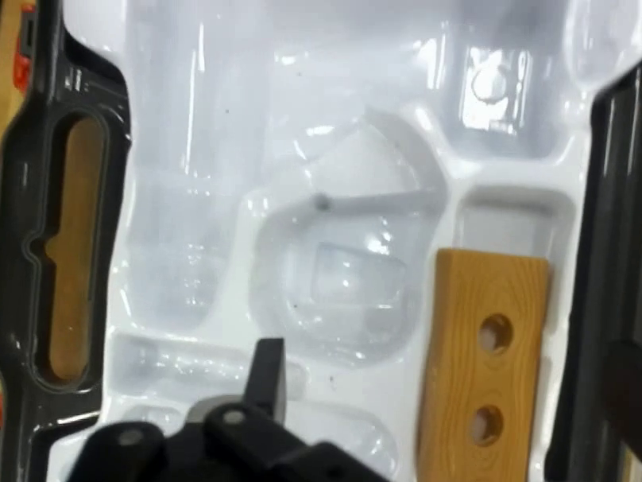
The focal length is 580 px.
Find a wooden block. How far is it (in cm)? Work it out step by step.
Location: (483, 360)
Edges: (426, 368), (537, 379)
Span in pixels = sqrt((537 - 426)^2 + (379 - 368)^2) = 112 px
Real span: about 3.6 cm
Distance from the camera = focal length * real span / span in pixels = 580 * 3.6 / 112 = 18.6 cm
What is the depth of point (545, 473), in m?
0.198
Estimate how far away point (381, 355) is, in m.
0.203
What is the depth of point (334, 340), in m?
0.204
